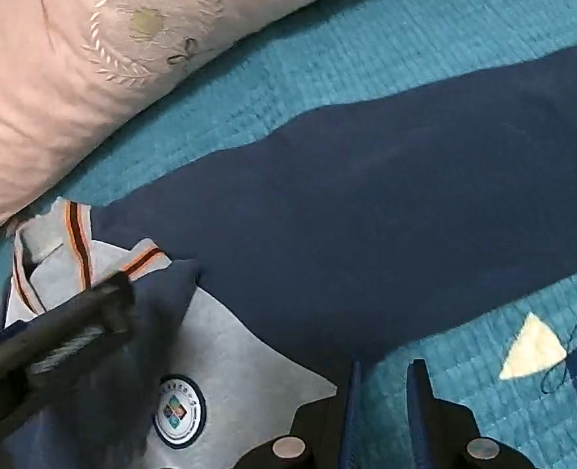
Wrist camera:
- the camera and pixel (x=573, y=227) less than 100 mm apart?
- no
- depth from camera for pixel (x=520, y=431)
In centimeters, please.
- The depth of pixel (x=520, y=431) is 16.1 cm.
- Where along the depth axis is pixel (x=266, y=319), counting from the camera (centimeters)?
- Relative to the camera, pixel (x=266, y=319) sits at a depth of 24.7 cm.
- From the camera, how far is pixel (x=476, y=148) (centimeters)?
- The estimated depth of pixel (x=476, y=148) from the camera is 23.1 cm.
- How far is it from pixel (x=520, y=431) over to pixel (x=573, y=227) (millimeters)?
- Straight-line distance, pixel (x=520, y=431) to pixel (x=573, y=227): 118 mm.
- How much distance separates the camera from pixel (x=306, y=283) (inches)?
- From the lens, pixel (x=306, y=283) is about 9.6 in away.
